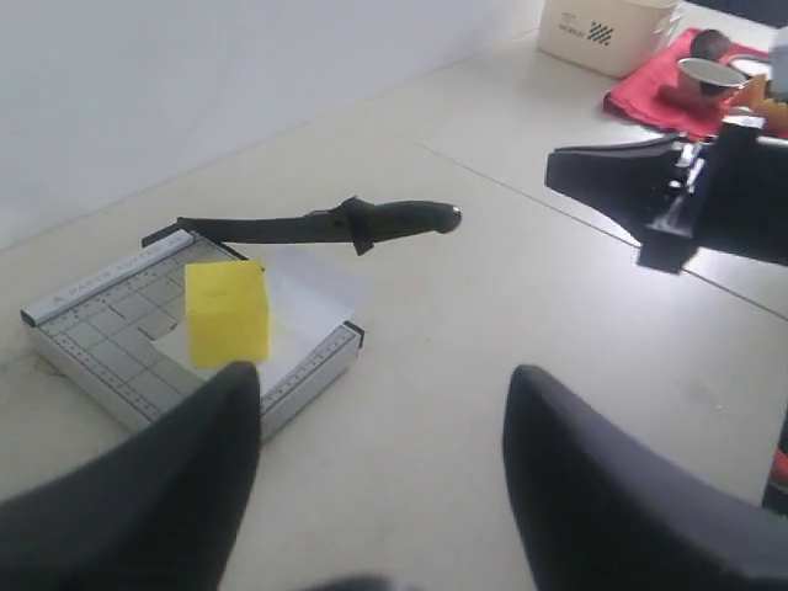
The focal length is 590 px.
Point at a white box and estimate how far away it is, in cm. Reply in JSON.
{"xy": [608, 31], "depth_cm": 120.2}
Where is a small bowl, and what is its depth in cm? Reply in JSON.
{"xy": [708, 79], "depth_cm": 114.6}
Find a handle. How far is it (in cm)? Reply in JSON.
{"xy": [413, 219], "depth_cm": 43.6}
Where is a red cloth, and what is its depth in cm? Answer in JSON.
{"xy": [672, 111], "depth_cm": 110.8}
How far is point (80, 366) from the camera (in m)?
0.473
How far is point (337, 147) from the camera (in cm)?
84.9
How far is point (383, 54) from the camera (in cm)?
96.7
